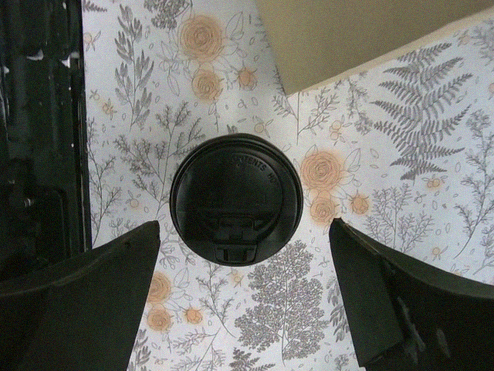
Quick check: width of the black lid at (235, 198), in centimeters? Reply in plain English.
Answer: The physical width of the black lid at (235, 198) comes out to 8.5 centimetres.
